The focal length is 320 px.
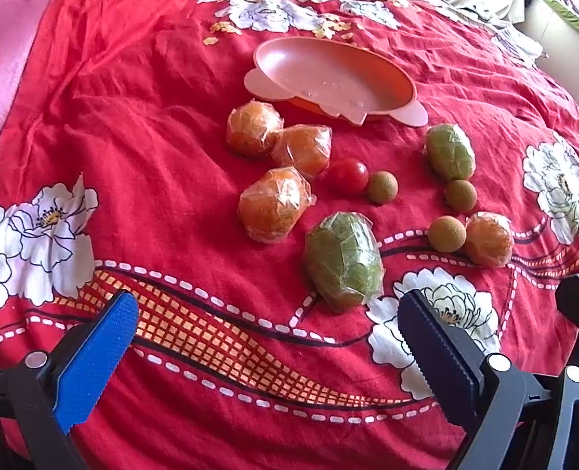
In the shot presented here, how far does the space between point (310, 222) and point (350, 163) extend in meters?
0.05

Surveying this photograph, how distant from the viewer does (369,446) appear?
0.14m

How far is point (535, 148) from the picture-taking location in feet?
0.88

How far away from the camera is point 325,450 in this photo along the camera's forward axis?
139 millimetres

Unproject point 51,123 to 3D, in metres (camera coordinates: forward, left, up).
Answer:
(0.228, 0.225, 0.102)

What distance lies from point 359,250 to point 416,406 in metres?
0.10

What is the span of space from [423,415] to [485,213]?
14.4cm

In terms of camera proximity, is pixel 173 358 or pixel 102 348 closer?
pixel 102 348

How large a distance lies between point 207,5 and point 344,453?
53.5 cm

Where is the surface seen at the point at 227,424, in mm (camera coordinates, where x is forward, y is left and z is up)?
(138, 29, -96)

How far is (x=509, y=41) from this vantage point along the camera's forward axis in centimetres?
47.9

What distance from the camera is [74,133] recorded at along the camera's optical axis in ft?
0.64

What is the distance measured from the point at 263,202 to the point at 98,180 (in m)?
0.10

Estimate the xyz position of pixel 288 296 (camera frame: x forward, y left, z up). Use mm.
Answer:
(169, 0, -33)

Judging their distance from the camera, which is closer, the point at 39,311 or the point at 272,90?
the point at 39,311

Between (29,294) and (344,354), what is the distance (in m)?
0.18

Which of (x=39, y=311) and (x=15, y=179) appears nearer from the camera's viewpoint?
(x=39, y=311)

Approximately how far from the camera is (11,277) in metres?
0.14

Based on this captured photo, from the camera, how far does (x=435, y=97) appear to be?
294mm

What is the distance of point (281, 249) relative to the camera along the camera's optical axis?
0.605 ft

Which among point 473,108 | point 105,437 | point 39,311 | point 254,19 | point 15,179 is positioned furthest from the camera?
point 254,19

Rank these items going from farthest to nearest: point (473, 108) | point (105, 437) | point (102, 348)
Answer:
point (473, 108), point (105, 437), point (102, 348)

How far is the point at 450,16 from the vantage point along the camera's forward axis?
52.0 centimetres
